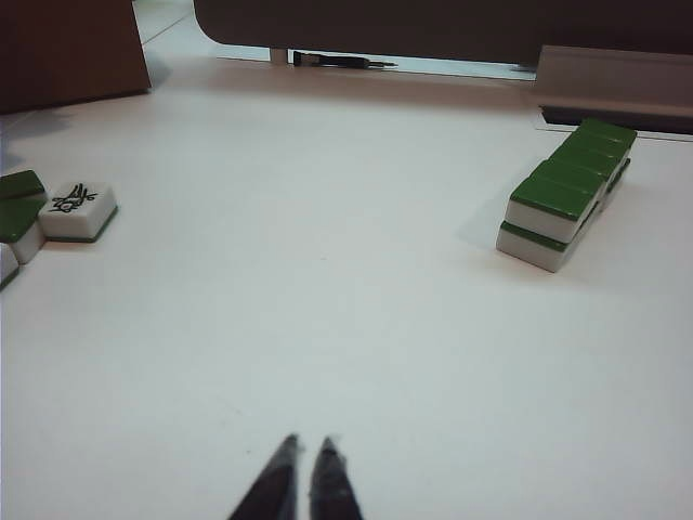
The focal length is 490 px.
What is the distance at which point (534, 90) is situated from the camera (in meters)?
0.588

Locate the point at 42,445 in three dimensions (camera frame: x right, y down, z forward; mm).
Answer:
(-138, 82, 218)

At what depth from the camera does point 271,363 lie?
25.9cm

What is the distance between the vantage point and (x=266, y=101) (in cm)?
54.6

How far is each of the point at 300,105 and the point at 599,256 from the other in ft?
1.130

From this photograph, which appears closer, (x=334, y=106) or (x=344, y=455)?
(x=344, y=455)

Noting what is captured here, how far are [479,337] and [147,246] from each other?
224mm

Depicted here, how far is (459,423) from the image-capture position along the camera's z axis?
0.769ft

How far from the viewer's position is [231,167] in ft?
1.394

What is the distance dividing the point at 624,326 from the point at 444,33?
43.4 cm

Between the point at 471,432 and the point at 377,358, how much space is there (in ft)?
0.200

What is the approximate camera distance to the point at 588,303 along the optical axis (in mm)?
304

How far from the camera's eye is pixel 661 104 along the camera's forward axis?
1.899 feet

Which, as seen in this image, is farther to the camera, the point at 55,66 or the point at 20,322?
the point at 55,66

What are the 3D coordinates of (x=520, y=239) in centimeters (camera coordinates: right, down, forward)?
(11.0, -1.4, 33.0)

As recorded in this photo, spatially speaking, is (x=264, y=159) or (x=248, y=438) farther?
(x=264, y=159)

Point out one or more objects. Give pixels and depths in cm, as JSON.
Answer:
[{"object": "face-up tile", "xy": [78, 210], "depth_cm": 32.3}]

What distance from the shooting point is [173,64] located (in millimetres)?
629
